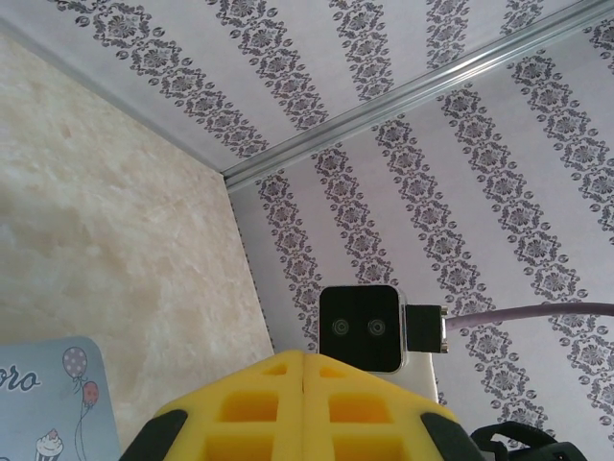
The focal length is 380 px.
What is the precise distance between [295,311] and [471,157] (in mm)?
439

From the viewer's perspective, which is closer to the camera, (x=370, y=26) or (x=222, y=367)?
(x=222, y=367)

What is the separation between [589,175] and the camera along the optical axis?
62.3 centimetres

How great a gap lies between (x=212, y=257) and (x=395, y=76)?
0.468m

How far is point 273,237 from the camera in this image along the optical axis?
785mm

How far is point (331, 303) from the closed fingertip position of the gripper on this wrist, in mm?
96

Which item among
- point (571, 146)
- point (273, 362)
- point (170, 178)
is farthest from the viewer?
point (571, 146)

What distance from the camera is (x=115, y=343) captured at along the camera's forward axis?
33.9 centimetres

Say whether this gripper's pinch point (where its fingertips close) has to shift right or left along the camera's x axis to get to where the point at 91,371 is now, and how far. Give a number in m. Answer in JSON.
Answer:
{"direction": "left", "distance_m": 0.122}

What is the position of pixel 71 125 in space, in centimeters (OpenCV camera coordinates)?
(-24.3, -11.5, 39.5)

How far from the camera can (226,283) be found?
0.588 meters

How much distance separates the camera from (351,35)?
22.45 inches

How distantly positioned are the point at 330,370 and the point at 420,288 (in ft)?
2.081

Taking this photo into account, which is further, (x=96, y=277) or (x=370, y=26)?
(x=370, y=26)

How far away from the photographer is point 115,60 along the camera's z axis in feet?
1.555

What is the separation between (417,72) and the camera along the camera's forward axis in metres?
0.706

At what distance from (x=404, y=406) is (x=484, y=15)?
0.738 metres

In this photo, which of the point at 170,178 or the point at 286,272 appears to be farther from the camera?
the point at 286,272

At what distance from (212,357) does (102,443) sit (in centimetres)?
27.1

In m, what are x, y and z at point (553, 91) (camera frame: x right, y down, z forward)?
(0.450, -0.253, 0.665)

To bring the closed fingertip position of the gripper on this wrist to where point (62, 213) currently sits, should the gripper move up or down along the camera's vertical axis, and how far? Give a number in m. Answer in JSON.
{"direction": "up", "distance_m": 0.052}

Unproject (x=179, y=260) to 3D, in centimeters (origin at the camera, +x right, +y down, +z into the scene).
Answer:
(-15.7, 3.5, 49.2)

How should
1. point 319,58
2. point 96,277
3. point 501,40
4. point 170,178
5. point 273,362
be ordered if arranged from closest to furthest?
point 273,362 < point 96,277 < point 170,178 < point 319,58 < point 501,40

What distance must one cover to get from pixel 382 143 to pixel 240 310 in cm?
42.4

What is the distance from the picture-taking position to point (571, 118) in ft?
2.124

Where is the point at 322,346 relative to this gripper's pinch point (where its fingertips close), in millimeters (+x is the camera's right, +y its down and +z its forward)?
(10, 21, 90)

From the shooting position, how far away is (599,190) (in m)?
0.614
